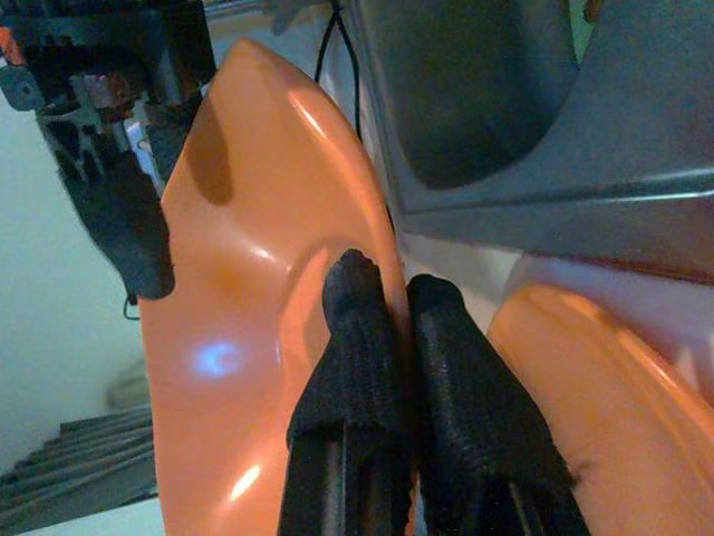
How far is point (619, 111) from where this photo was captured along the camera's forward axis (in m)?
0.111

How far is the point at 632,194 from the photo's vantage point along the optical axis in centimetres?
11.3

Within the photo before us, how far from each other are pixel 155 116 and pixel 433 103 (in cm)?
30.3

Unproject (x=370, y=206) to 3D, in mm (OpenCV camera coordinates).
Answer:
(2, -12, 87)

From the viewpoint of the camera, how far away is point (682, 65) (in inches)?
3.51

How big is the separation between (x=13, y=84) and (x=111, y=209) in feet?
0.145

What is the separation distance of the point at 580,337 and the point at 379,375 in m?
0.107

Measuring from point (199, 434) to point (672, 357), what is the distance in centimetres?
20.4

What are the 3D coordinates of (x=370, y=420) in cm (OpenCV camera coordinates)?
(0.1, 2.1, 6.0)

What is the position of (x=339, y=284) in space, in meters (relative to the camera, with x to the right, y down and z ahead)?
(-0.004, 0.003, 0.087)

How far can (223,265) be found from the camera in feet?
0.713

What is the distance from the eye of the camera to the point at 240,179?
180 mm

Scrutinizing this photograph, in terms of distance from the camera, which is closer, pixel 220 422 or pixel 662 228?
pixel 662 228

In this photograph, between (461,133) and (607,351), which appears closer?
(607,351)

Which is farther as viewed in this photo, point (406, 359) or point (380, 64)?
point (380, 64)

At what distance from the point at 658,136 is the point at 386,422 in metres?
0.091

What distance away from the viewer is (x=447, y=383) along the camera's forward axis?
6.5cm

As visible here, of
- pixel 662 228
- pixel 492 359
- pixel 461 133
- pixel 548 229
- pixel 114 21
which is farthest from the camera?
pixel 461 133

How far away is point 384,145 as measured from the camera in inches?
17.76

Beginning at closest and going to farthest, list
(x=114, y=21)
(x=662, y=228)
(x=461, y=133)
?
(x=662, y=228), (x=114, y=21), (x=461, y=133)

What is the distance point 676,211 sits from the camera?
9.9cm

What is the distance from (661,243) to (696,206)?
16 millimetres

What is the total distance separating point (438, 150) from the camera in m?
0.391
